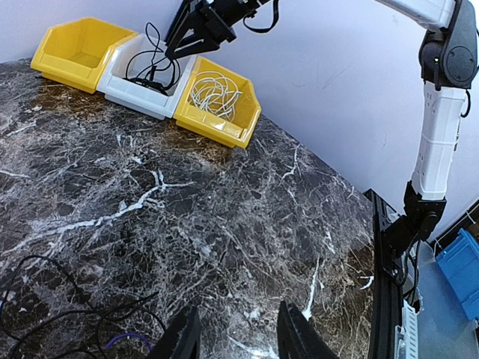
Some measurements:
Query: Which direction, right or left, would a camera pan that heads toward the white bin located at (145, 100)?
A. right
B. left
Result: B.
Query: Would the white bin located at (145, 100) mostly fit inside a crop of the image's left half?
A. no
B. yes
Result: B.
